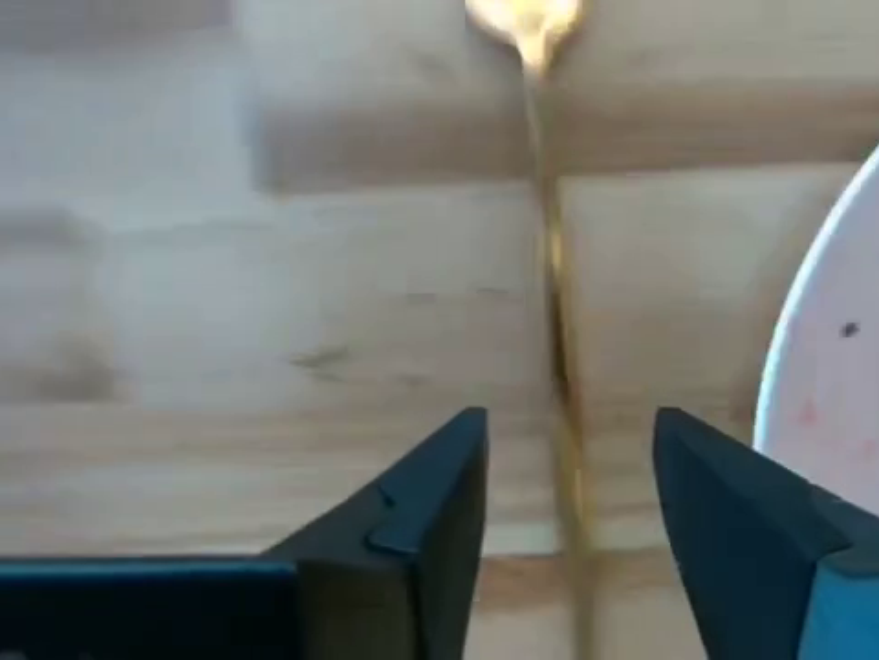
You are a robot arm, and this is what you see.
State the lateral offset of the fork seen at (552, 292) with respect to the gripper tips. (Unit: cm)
Roughly 0.5 centimeters to the left.
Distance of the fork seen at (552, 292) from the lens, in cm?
Estimated at 13.6 centimeters.
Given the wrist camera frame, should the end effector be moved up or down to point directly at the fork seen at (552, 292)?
Move up in the image.
